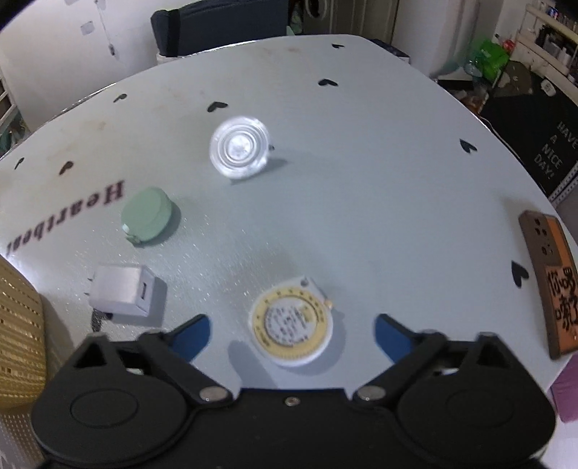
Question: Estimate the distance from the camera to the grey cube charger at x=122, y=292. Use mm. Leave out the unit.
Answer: 159

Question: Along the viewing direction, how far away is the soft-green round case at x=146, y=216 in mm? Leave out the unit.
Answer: 195

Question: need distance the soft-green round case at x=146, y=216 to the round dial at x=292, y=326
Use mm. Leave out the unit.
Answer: 147

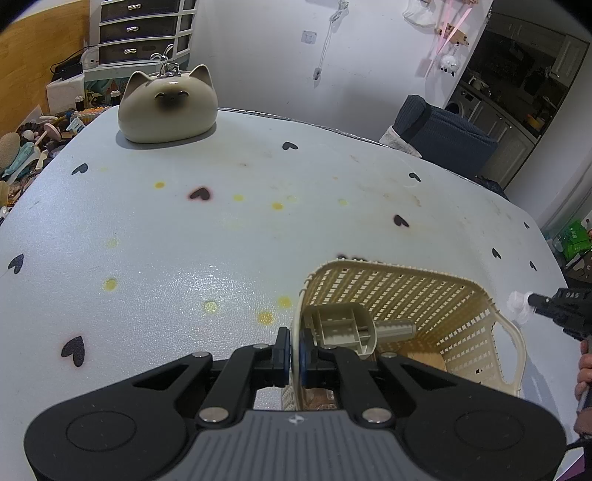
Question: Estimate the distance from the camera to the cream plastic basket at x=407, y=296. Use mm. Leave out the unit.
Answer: 220

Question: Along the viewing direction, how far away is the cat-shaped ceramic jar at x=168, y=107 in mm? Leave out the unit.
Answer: 334

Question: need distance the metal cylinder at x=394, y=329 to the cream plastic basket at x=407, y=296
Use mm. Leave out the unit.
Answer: 30

